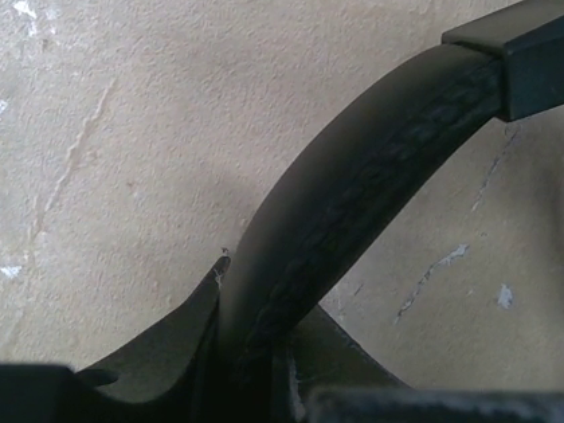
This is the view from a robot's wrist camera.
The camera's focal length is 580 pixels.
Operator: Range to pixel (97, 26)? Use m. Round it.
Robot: 0.14 meters
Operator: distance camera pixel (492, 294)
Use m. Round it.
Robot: 0.17 meters
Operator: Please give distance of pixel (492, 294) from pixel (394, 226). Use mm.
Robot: 38 millimeters
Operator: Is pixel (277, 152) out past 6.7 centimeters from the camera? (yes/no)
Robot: Yes
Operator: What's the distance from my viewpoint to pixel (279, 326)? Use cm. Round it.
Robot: 9 centimeters
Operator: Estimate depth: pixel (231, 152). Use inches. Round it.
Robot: 6 inches
